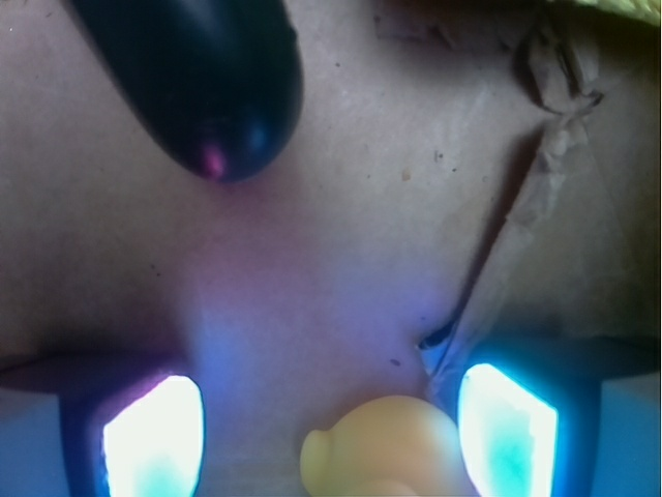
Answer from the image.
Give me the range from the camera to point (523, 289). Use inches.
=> Approximately 2.6 in.
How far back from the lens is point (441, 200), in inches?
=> Approximately 2.4 in.
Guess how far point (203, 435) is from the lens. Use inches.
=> Approximately 2.6 in.
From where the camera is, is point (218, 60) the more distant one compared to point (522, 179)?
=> No.
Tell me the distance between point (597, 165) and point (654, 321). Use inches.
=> Approximately 1.8 in.
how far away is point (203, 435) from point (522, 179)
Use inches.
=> Approximately 3.1 in.
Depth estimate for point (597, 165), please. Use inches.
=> Approximately 2.4 in.
